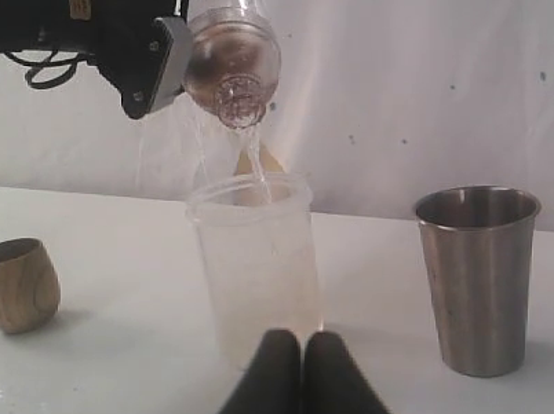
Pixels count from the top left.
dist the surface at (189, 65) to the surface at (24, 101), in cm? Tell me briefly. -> About 82.3cm, straight-line.
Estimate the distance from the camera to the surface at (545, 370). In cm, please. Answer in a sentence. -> The camera is 49.4cm from the surface at (545, 370).
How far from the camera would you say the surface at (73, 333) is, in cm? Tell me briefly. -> Maybe 68.1cm.
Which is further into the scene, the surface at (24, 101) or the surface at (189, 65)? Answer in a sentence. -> The surface at (24, 101) is farther.
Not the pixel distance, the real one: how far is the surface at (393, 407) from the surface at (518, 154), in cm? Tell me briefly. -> Best guess: 39.6cm.
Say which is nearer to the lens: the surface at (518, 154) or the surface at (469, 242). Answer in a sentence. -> The surface at (469, 242) is the nearer one.
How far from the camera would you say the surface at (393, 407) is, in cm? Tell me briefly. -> 47.8cm.
